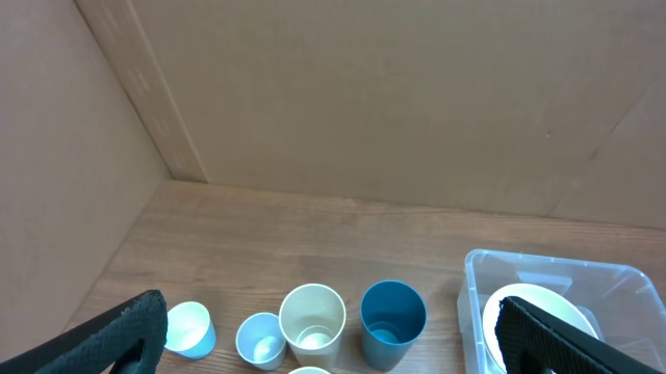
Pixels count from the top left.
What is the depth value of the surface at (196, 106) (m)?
approx. 0.681 meters

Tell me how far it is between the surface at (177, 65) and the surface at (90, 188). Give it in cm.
approx. 28.9 centimeters

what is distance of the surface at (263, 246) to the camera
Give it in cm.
approx. 72.9 centimeters

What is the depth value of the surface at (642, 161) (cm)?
approx. 62.0 centimeters

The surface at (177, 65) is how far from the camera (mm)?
approx. 618 millimeters

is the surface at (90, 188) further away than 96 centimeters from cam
no

